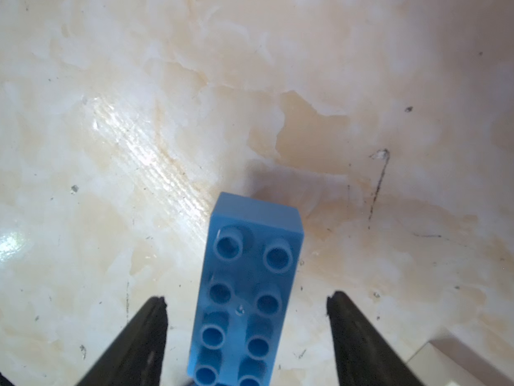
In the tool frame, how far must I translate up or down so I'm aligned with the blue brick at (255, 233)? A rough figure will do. The gripper should go 0.03 m up.
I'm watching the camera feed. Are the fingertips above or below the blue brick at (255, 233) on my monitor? In the 2D image, the fingertips are below the blue brick at (255, 233).
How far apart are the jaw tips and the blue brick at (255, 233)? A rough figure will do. About 0.03 m from the blue brick at (255, 233).
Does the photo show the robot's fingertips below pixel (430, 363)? No.
